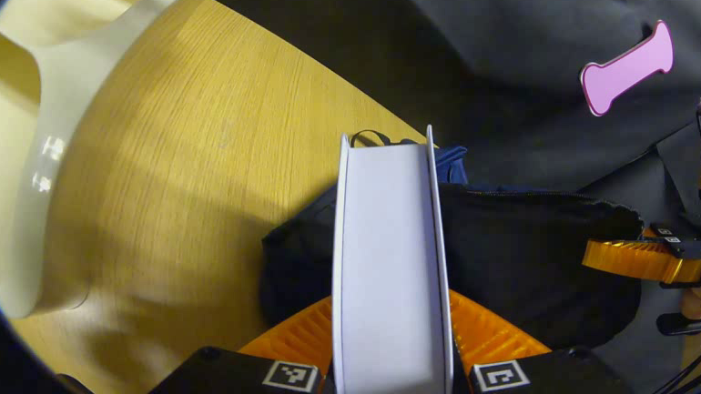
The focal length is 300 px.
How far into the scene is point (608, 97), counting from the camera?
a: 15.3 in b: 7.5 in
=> a
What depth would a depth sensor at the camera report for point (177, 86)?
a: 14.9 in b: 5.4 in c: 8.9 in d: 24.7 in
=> c
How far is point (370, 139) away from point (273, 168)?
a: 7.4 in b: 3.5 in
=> a
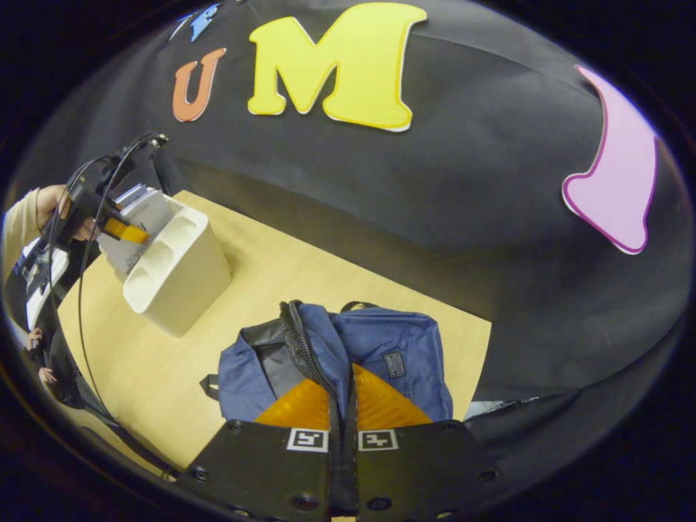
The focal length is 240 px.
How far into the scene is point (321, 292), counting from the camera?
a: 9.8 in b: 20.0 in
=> b
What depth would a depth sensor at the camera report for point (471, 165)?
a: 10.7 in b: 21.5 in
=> a
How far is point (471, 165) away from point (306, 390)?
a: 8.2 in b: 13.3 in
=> b
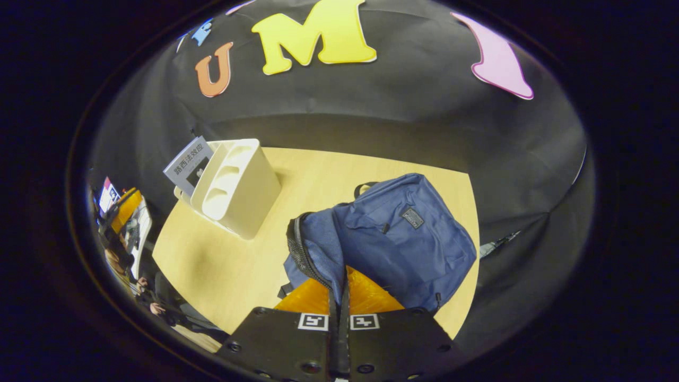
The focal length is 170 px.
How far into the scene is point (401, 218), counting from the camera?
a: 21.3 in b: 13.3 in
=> b
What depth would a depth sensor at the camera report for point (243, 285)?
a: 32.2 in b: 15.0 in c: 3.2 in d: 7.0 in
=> b
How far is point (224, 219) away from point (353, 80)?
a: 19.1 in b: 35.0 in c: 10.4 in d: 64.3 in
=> a
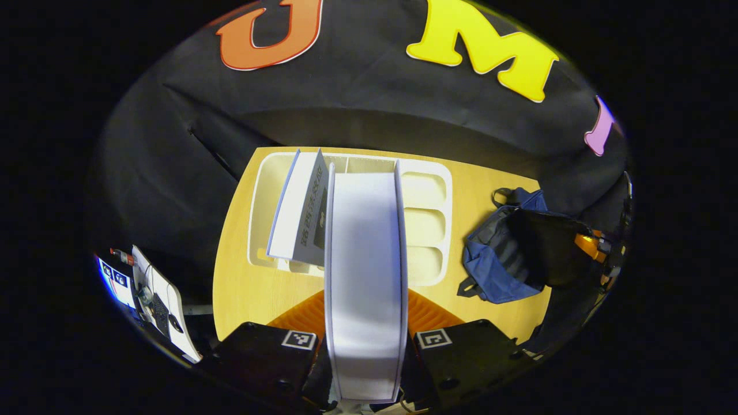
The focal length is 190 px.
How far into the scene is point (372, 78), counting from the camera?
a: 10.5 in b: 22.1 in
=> a
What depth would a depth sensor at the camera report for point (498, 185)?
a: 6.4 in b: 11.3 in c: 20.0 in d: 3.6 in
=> c
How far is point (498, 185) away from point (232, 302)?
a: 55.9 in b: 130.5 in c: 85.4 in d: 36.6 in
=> d
